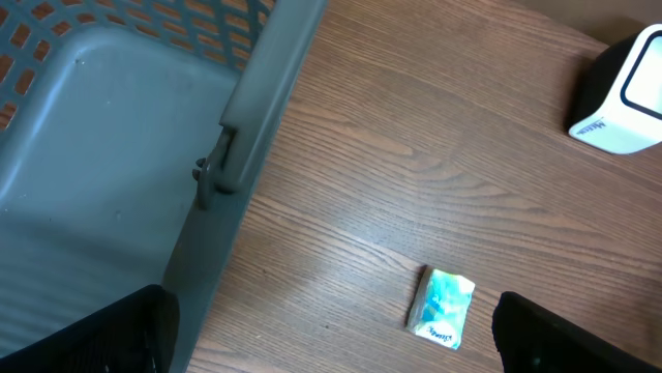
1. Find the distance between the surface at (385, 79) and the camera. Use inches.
roughly 16.3 inches
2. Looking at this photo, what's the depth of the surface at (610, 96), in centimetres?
roughly 37.5 centimetres
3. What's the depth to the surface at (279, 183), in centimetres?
roughly 38.2 centimetres
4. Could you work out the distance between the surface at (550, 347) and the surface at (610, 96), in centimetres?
roughly 42.6 centimetres
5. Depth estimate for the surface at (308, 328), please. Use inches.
roughly 14.4 inches
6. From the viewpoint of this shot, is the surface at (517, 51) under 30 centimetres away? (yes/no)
no
